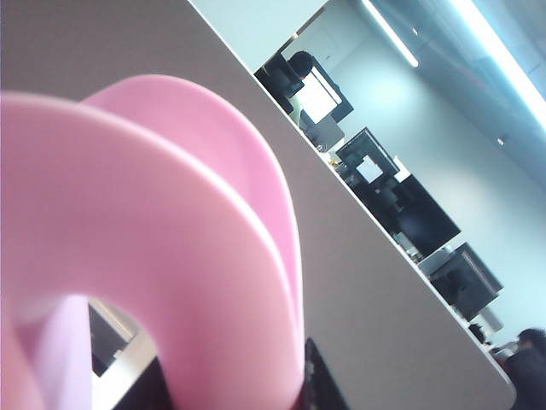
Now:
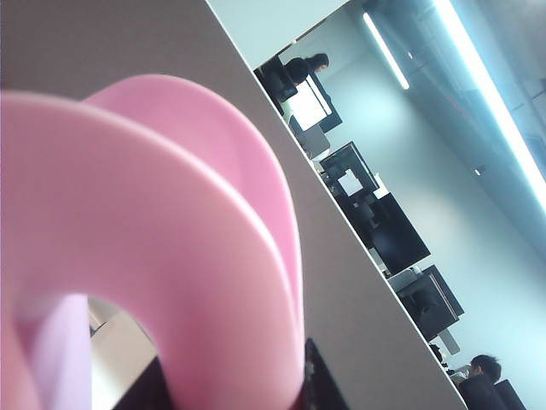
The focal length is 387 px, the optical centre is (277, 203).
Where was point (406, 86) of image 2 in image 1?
[415, 64]
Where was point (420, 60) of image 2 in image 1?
[426, 35]
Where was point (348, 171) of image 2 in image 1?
[366, 157]
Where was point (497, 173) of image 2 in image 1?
[521, 140]
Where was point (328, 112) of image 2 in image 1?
[338, 101]
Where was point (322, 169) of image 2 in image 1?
[339, 159]
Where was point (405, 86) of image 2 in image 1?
[414, 64]
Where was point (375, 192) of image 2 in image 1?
[396, 176]
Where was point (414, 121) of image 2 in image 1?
[427, 98]
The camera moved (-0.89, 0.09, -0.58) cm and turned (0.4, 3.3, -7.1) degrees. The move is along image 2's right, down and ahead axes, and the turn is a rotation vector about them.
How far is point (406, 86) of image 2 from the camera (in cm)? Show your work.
Match in image 1: (415, 64)
Lens distortion: small
Without the rotation = (415, 64) rotated by (-0.4, -3.3, 7.1) degrees = (406, 86)
Disparity in x = 406 - 406 = 0 px, too small to triangulate
Estimated depth ~ 466.3 cm
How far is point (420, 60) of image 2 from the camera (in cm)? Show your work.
Match in image 1: (426, 35)
Lens distortion: small
Without the rotation = (426, 35) rotated by (-0.4, -3.3, 7.1) degrees = (419, 60)
Disparity in x = 419 - 420 = -1 px, too small to triangulate
Estimated depth ~ 462.9 cm
